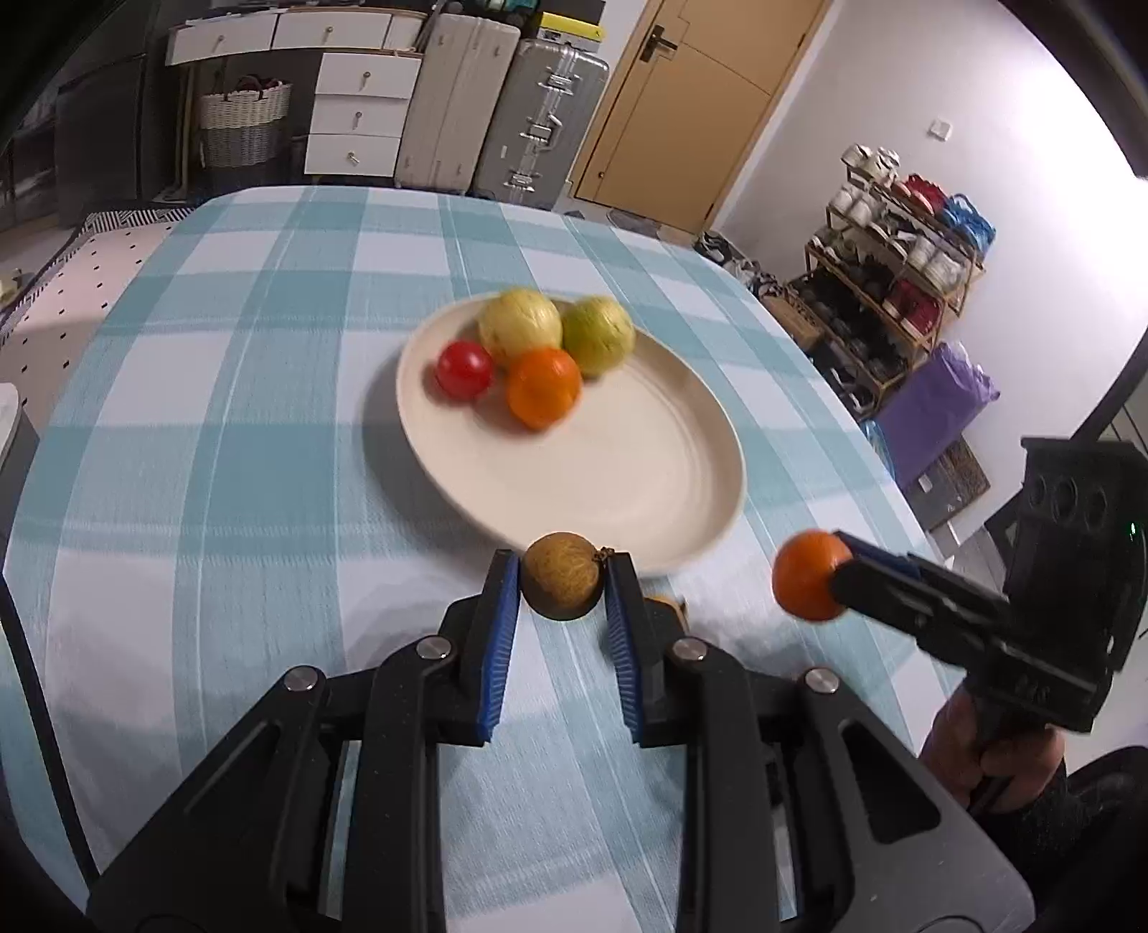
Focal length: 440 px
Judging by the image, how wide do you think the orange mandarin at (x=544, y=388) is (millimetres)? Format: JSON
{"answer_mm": 42}
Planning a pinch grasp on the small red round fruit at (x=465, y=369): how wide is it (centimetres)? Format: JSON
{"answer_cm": 3}
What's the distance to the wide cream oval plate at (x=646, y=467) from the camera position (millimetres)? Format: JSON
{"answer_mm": 256}
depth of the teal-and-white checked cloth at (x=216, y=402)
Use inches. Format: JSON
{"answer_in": 7}
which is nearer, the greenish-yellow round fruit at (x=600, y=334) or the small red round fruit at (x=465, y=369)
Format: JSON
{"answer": "small red round fruit"}
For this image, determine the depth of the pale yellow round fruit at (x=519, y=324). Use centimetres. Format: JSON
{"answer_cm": 23}
